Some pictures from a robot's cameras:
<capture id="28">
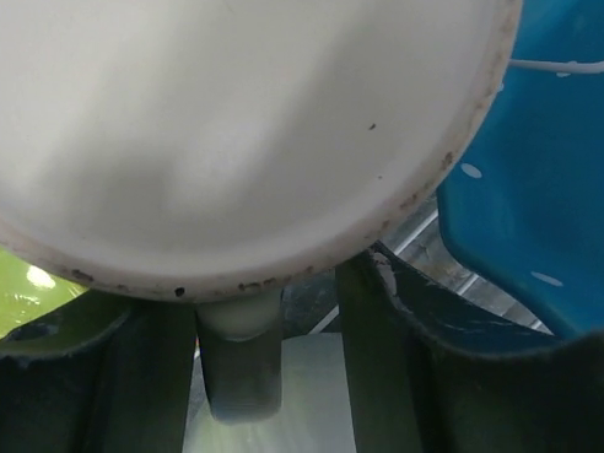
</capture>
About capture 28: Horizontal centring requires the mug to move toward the right.
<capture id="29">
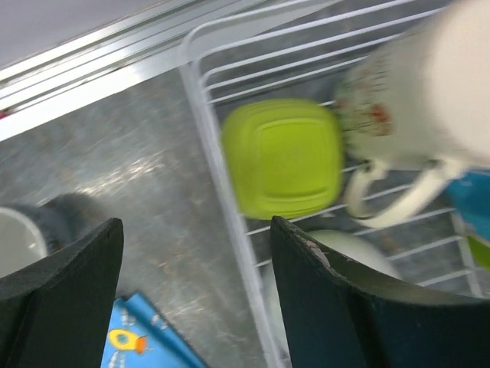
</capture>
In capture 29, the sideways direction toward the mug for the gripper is right.
